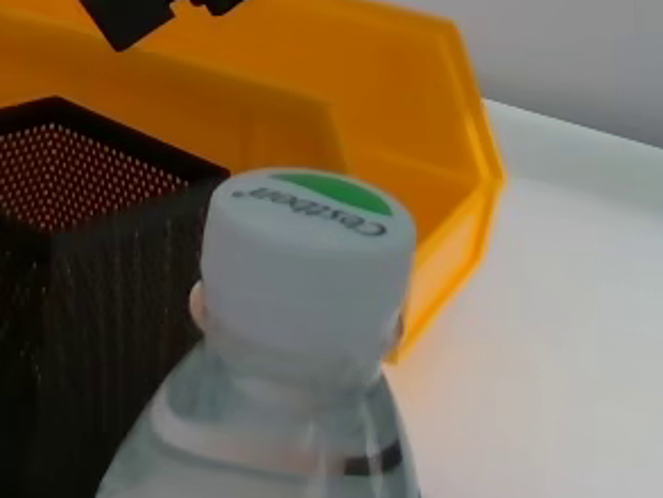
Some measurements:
1. Seen from the camera, which is farther off, the point at (462,320) or the point at (252,460)?
1) the point at (252,460)
2) the point at (462,320)
2) the point at (462,320)
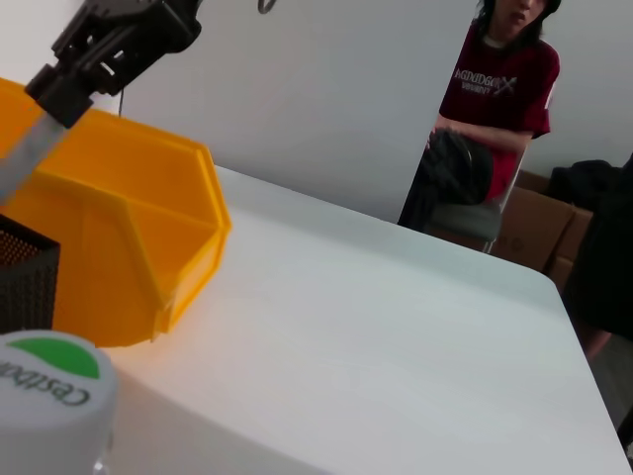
2. Seen from the camera, which is farther off, the point at (314,196) or the point at (117,277)?
1) the point at (117,277)
2) the point at (314,196)
2) the point at (314,196)
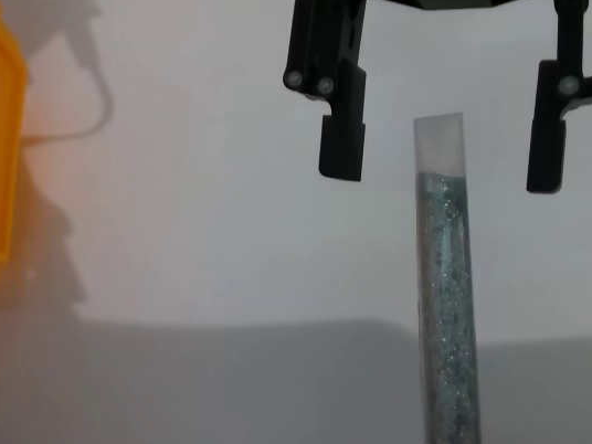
3. Seen from the camera, which is farther off, the point at (234,426) or the point at (390,42)?
1) the point at (390,42)
2) the point at (234,426)
1) the point at (390,42)
